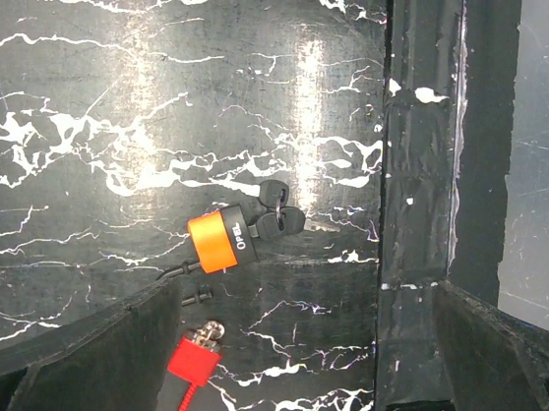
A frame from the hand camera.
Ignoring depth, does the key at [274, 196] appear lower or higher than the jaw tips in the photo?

higher

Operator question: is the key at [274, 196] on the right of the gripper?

no

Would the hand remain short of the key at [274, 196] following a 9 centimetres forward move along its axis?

yes

